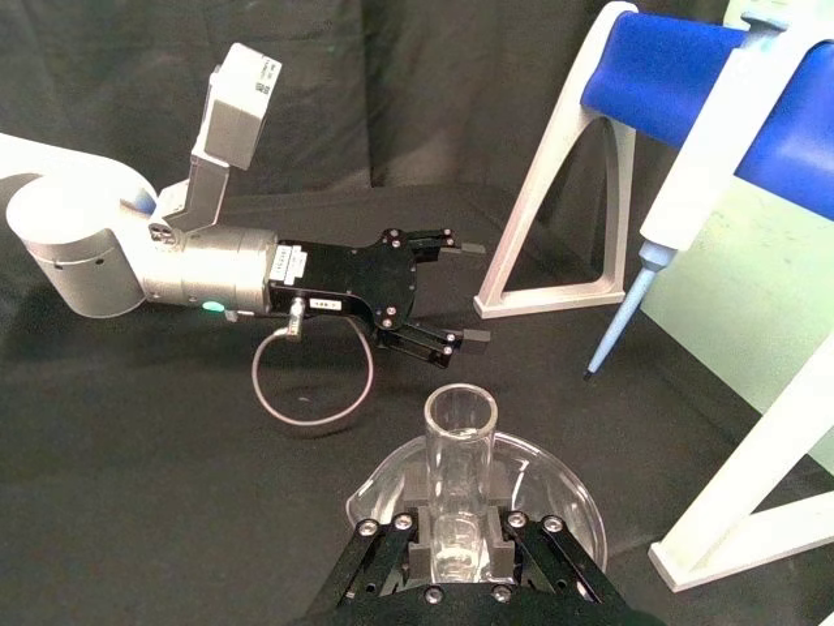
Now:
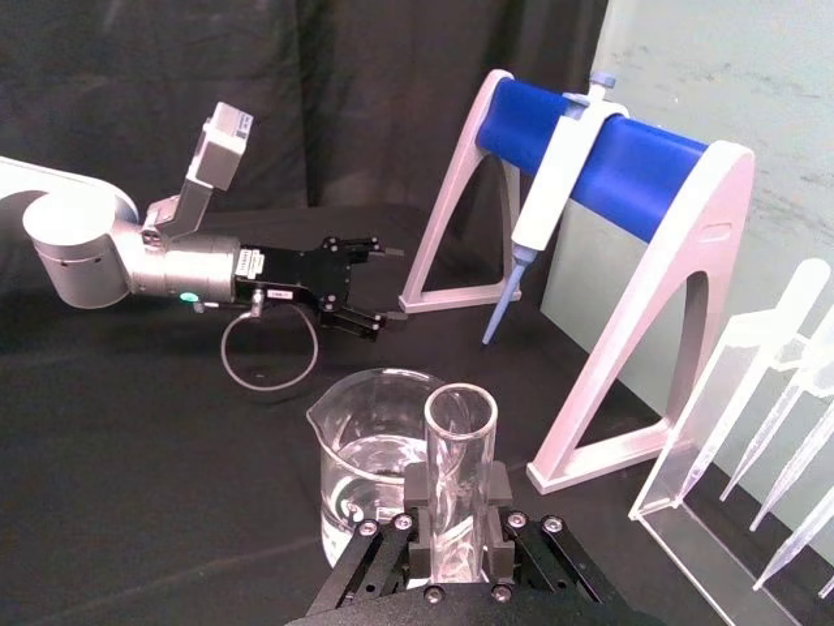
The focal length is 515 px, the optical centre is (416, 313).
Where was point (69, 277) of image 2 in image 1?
[68, 281]
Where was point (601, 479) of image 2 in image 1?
[758, 572]
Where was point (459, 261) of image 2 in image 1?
[545, 252]
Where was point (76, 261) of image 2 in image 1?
[73, 263]
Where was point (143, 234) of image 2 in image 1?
[151, 228]
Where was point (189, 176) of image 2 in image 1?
[196, 151]
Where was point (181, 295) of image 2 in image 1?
[204, 304]
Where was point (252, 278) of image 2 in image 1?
[290, 284]
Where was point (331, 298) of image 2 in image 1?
[390, 310]
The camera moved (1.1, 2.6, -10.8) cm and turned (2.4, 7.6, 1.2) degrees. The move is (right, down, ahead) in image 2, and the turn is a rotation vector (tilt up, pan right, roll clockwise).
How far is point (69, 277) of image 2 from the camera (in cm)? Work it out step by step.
Match in image 1: (68, 281)
Lens distortion: small
Without the rotation = (68, 281) rotated by (-2.4, -7.6, -1.2) degrees = (-42, 309)
Disparity in x = -42 - 69 = -111 px
Pixels from centre = -42 - 416 = -458 px
Depth = (focal length * move right - pixels from centre * move ahead) / disparity = (515 * 1.1 - (-458) * (-10.8)) / (-111) = (566.5 - 4946.4) / (-111) = -4379.9 / (-111) = 39.5 cm
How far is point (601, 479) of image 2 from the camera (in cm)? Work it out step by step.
Match in image 1: (758, 572)
Lens distortion: small
Without the rotation = (758, 572) rotated by (-2.4, -7.6, -1.2) degrees = (678, 573)
Disparity in y = 573 - 479 = 94 px
Pixels from centre = 573 - 313 = 260 px
Depth = (focal length * move down - pixels from centre * move ahead) / disparity = (515 * 2.6 - 260 * (-10.8)) / 94 = (1339 - (-2808)) / 94 = 4147 / 94 = 44.1 cm
